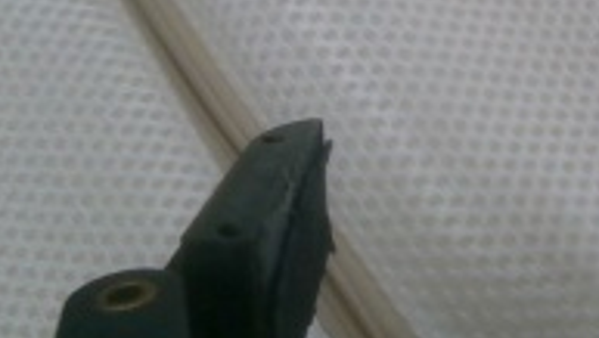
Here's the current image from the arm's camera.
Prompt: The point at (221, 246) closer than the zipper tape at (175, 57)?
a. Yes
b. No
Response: a. Yes

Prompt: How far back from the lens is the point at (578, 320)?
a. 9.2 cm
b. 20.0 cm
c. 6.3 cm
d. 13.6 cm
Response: d. 13.6 cm

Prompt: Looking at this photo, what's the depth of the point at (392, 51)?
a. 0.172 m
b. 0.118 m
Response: a. 0.172 m

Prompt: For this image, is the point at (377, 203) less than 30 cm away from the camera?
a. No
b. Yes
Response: b. Yes

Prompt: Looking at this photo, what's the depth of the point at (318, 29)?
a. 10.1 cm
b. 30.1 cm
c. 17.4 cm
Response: c. 17.4 cm

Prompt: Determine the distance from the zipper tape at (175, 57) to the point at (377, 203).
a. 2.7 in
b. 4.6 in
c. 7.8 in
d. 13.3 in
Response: a. 2.7 in

